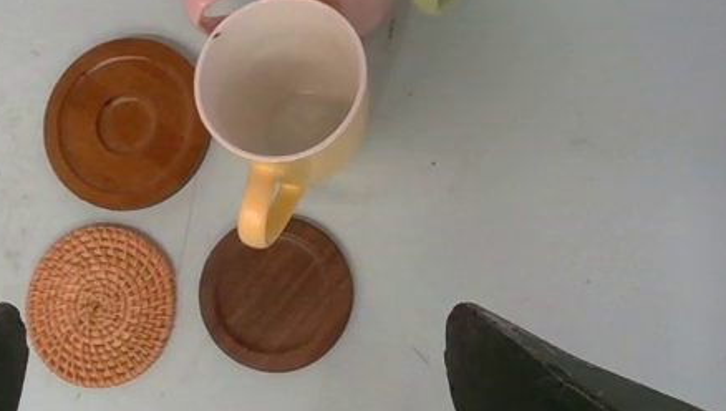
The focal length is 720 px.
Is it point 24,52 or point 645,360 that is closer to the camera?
point 645,360

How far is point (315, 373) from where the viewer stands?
40.6cm

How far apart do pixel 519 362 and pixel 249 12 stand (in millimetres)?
263

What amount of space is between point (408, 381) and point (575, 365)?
30.2 centimetres

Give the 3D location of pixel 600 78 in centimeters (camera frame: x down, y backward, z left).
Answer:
(-7.0, -42.6, -12.8)

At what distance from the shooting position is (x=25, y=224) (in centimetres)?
43.0

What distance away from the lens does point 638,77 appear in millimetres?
426

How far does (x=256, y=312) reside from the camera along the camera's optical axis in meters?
0.407

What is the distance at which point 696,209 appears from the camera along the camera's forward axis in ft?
1.353

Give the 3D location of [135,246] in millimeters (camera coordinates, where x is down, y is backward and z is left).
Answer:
(25, -419, 139)

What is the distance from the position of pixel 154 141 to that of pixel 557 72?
0.778 feet

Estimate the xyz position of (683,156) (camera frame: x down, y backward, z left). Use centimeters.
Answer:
(-2.6, -41.7, -16.8)

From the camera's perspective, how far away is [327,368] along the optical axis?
0.406 m

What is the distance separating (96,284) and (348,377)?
0.161 m

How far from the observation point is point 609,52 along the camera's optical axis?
1.408 ft

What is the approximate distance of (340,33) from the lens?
0.342 metres

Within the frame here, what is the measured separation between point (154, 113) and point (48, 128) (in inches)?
2.79

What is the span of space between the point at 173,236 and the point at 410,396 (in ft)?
0.548

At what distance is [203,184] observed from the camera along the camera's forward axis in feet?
1.403

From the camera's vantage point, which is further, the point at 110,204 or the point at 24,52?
the point at 24,52
